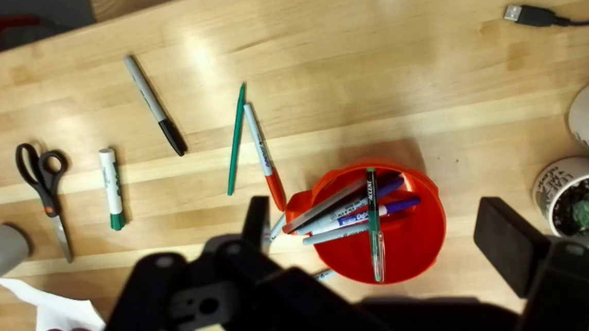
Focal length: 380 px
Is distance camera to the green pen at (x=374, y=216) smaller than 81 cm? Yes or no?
yes

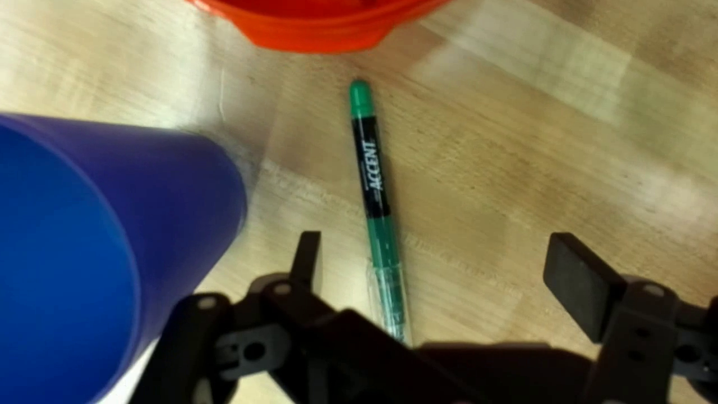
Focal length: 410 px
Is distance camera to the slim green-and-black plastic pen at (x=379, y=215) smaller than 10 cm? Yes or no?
no

